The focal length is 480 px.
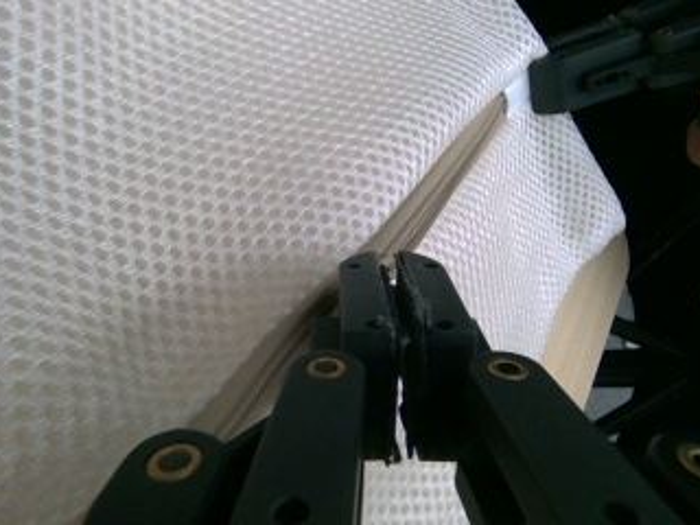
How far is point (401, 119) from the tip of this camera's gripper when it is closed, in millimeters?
66

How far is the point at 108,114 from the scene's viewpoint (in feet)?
0.360

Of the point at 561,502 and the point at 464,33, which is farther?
the point at 464,33

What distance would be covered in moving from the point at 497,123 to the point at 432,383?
147 millimetres

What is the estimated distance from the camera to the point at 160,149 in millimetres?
98

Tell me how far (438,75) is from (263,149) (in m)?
0.076

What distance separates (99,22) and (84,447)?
3.85 inches

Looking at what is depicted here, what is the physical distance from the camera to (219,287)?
0.319 ft

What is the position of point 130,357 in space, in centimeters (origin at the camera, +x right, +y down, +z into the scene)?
(-4.2, 1.8, 9.0)

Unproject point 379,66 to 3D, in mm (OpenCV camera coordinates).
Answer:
(10, -66, 159)

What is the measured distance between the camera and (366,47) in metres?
0.161

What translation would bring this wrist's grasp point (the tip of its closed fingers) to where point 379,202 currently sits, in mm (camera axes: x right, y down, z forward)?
(-1, -23, 15)

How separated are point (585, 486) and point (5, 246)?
109 mm

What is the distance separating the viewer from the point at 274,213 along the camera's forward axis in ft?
0.355

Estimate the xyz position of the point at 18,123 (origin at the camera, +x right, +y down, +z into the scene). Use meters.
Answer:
(-0.071, -0.030, 0.100)

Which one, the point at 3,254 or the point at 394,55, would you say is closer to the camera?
the point at 3,254

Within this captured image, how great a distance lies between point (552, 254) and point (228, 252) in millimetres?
161

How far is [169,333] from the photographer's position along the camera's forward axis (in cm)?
9.2

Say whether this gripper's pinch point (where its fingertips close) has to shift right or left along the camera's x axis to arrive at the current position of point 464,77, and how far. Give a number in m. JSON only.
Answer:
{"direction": "right", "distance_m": 0.032}

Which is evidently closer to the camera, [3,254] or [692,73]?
[3,254]

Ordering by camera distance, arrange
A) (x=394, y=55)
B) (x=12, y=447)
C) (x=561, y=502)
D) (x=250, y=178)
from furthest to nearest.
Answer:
(x=394, y=55) → (x=250, y=178) → (x=12, y=447) → (x=561, y=502)

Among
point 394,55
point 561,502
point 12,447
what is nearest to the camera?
point 561,502

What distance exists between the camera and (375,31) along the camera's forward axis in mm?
166

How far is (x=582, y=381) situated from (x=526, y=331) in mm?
62

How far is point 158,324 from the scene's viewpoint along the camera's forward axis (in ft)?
0.302

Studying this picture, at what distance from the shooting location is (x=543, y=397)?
6.2cm

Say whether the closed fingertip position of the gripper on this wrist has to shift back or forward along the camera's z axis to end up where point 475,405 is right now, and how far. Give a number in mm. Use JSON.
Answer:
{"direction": "back", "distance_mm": 46}
